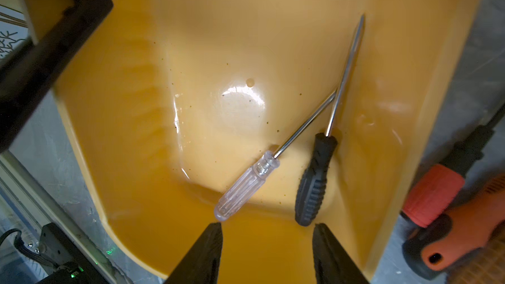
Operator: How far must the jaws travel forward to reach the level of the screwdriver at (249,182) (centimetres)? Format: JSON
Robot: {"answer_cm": 5.4}
